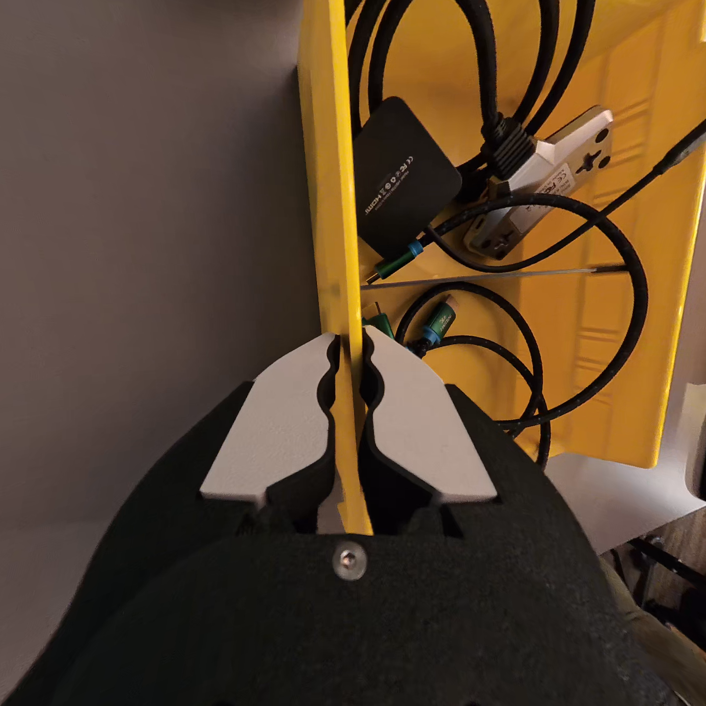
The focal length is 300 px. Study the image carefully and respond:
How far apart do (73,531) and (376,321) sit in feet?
0.75

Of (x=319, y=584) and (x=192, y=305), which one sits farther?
(x=192, y=305)

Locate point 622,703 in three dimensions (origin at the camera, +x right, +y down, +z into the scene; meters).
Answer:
(0.034, 0.044, 0.037)

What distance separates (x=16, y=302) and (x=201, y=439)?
0.16 m

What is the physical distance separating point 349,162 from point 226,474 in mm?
106

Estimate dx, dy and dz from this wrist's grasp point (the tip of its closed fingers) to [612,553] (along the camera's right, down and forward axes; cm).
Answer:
(147.0, 114.1, 153.1)

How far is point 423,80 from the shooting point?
0.622ft

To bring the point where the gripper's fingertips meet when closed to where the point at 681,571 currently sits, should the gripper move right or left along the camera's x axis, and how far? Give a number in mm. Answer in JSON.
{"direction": "right", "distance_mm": 828}

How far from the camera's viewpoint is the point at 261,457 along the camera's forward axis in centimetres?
7.1

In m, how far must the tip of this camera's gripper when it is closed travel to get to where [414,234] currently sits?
0.08

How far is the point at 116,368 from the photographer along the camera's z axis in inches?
6.80

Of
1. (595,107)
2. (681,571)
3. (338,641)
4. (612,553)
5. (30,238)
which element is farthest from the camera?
(612,553)

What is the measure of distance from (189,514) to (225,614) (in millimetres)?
22

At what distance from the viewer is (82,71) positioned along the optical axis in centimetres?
14.5

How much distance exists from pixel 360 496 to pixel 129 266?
17.6 centimetres

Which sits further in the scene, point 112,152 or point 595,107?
point 595,107

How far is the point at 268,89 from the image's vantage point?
0.568ft

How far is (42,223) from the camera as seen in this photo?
0.15m

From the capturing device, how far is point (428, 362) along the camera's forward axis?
24.5 cm

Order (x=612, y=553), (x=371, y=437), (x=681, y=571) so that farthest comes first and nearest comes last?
(x=612, y=553) > (x=681, y=571) > (x=371, y=437)

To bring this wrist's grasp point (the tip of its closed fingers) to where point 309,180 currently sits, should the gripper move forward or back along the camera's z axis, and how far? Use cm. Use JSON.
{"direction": "forward", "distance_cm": 3.4}

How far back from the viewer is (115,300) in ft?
0.55

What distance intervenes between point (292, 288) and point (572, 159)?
0.19m

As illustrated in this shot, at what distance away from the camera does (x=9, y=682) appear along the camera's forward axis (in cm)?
18.4

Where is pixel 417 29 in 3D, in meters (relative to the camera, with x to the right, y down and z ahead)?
(0.034, -0.171, 0.156)

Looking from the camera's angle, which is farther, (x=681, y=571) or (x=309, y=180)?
(x=681, y=571)

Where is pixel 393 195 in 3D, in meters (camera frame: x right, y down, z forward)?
(0.022, -0.084, 0.158)
